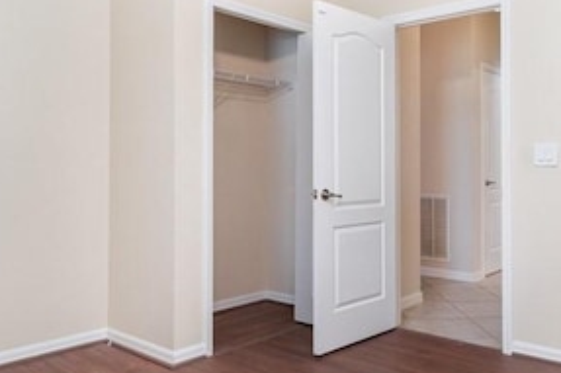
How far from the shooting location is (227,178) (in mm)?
4487

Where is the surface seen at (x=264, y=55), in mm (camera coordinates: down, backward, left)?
(-1108, -4634, 113)

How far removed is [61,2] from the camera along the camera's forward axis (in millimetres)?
3453

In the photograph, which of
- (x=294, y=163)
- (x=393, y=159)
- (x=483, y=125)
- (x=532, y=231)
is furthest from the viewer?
(x=483, y=125)

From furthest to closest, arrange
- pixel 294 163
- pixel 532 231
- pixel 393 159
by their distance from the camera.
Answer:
1. pixel 294 163
2. pixel 393 159
3. pixel 532 231

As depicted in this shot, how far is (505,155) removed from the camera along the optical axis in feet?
10.5

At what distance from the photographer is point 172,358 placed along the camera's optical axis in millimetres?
3187

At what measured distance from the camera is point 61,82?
11.4ft

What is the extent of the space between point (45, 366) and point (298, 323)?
163 cm

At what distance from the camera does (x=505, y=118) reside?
3.20 meters

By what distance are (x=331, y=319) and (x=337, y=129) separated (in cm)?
115

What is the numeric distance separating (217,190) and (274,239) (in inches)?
27.1

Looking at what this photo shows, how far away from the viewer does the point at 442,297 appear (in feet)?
15.5

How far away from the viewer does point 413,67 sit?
14.2ft

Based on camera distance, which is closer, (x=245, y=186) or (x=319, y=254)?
(x=319, y=254)

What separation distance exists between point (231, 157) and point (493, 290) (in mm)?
2647

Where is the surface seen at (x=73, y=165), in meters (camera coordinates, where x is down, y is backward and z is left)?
(-0.14, -3.53, 1.26)

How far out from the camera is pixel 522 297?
319 cm

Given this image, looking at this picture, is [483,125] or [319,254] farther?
[483,125]

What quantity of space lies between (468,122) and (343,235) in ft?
8.66

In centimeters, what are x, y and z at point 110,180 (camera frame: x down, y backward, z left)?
(-5, -368, 108)

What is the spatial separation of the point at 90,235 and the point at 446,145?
355 centimetres
